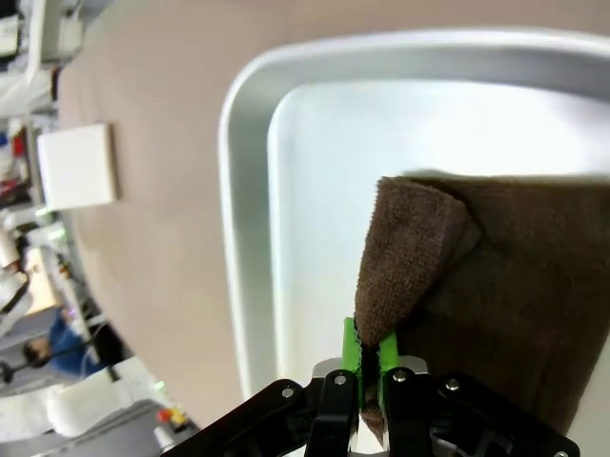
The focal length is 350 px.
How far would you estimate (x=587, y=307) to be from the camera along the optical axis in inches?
3.97

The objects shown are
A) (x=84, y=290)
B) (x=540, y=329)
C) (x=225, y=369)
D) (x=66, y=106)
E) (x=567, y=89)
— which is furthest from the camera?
(x=84, y=290)

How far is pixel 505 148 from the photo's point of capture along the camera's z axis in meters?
0.11

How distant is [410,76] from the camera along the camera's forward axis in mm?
129

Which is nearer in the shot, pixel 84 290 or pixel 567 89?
pixel 567 89

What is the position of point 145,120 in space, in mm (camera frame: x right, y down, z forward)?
(-154, -118, 310)

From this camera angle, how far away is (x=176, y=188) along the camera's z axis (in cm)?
29.4

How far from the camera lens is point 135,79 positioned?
12.19 inches

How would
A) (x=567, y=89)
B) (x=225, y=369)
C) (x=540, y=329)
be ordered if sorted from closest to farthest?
(x=567, y=89) < (x=540, y=329) < (x=225, y=369)

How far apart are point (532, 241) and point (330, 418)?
9.8 centimetres

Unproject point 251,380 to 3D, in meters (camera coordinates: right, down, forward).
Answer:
(-0.037, 0.107, 0.248)

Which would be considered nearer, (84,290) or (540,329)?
(540,329)

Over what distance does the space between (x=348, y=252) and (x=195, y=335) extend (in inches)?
9.50

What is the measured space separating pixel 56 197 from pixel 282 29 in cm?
39.1

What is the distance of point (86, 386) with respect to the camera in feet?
2.21

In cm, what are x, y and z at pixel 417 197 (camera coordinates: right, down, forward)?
(4.4, -1.6, 12.5)

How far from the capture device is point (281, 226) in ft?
0.69

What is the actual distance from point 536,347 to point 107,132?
472mm

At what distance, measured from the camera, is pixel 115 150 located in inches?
15.34

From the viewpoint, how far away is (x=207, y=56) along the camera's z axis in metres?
0.22

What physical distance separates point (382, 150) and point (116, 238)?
0.45 meters

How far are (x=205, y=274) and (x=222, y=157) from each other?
0.440ft
